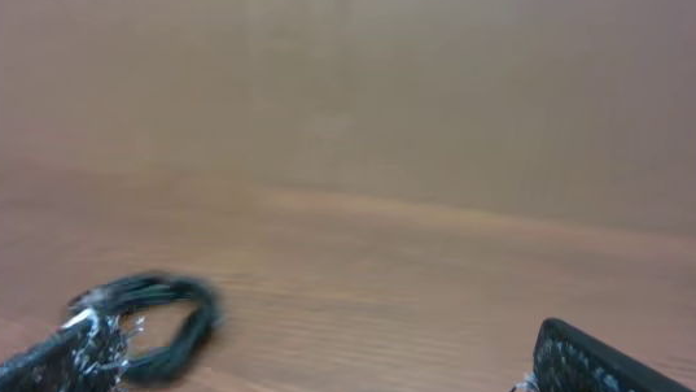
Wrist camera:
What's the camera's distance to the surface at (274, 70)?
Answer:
Approximately 62.3 cm.
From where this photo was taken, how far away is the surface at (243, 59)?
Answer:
Approximately 62.8 cm.
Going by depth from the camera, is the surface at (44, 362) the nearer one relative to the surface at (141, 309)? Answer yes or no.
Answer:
Yes.
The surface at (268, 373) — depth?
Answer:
Approximately 33.6 cm.
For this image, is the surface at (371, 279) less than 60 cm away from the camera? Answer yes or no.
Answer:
Yes.
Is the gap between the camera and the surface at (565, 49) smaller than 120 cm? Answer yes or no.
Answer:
Yes.
